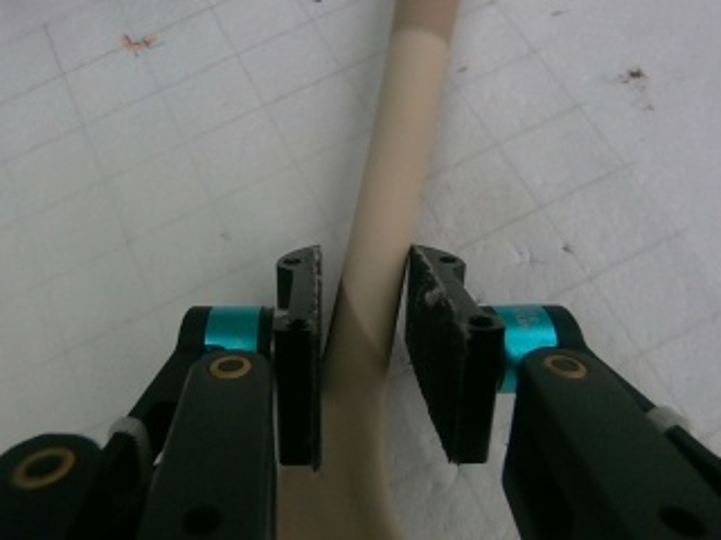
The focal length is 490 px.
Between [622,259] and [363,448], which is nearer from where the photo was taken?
[363,448]

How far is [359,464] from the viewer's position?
8.9 cm

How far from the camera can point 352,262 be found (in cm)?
9.9

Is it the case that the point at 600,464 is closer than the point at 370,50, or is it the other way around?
the point at 600,464

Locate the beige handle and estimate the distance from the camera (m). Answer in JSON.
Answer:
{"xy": [379, 271], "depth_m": 0.097}

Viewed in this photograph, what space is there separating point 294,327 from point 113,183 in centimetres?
8.4

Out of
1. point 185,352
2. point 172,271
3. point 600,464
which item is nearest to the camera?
point 600,464

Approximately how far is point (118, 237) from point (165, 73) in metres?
0.050

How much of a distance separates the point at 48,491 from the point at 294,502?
1.95 inches

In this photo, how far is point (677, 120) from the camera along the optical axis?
0.130 m

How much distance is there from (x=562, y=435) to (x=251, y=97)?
4.42 inches

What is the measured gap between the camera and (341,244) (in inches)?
4.73

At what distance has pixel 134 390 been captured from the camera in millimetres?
110

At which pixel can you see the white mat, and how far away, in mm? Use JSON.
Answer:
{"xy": [64, 226], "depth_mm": 121}

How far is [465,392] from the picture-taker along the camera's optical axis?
0.239 ft

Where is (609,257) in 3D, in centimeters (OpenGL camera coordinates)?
(5.8, 0.3, -12.0)

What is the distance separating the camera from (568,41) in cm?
13.6

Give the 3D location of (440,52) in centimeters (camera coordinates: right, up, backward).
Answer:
(2.1, 5.7, -13.1)

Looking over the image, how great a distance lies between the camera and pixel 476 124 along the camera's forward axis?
129 mm
